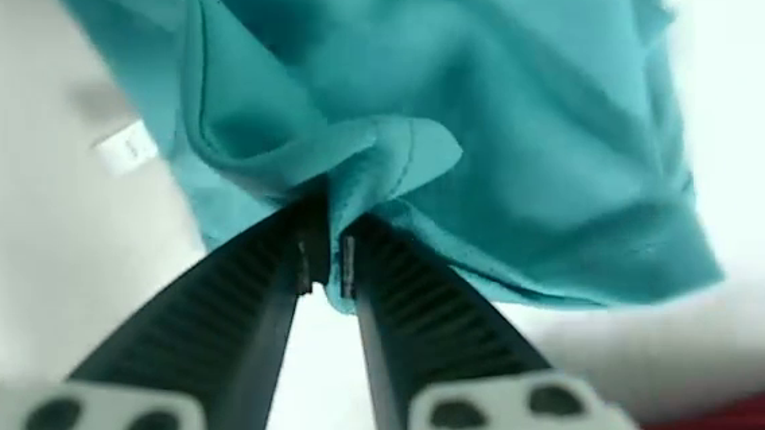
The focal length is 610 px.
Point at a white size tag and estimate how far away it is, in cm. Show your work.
Location: (128, 147)
Endpoints: (117, 133), (136, 167)
Apparent span = sqrt((136 - 117)**2 + (167 - 133)**2) = 39 px
Real span ~ 1.2 cm
Depth = focal length * real span / apparent span = 610 * 1.2 / 39 = 18.8 cm
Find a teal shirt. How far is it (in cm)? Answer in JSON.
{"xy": [397, 6], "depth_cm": 16.3}
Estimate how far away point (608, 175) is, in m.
0.181
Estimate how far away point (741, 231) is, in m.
0.198
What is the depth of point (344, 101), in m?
0.172
